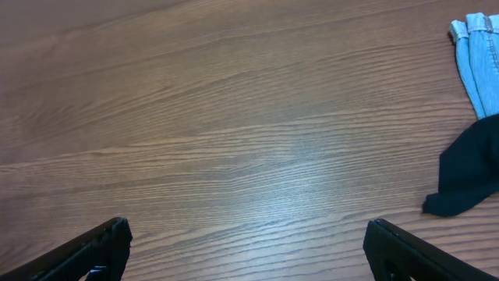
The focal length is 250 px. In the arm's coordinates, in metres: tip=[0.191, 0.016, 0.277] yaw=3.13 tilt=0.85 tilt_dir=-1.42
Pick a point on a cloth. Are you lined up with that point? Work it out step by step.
Cloth: at (468, 176)
Going straight down, the gripper lands at: (284, 244)
Error right in the image ~ 0.250 m
Error up in the image ~ 0.084 m
Image right, in the arm's axes = (cos(yaw), sin(yaw)) = (cos(3.13), sin(3.13)) = (-1.000, 0.012)
Image up, in the arm's axes = (-sin(yaw), cos(yaw)) = (-0.012, -1.000)
Move = error right * image right + error up * image up = 0.250 * (-1.000, 0.012) + 0.084 * (-0.012, -1.000) = (-0.251, -0.081) m
Target = tip + move = (0.191, 0.016) + (-0.251, -0.081) = (-0.060, -0.065) m
Length of the move = sqrt((-0.251)**2 + (-0.081)**2) = 0.264 m
Lined up (within 0.02 m)? 0.264 >= 0.02, so no
